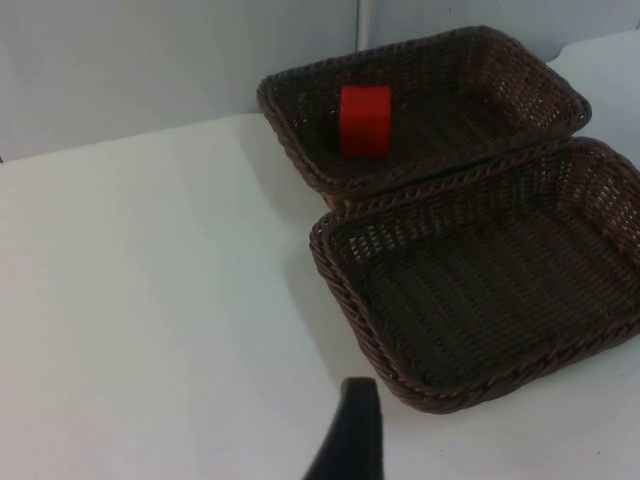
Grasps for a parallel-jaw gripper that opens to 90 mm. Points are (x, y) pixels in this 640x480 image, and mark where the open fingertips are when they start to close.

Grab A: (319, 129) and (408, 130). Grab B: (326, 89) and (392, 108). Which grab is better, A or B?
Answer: A

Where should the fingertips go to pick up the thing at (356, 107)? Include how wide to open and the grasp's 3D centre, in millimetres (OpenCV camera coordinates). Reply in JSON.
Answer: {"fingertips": [[329, 125], [399, 128]], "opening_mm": 70, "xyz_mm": [41, -126, 618]}

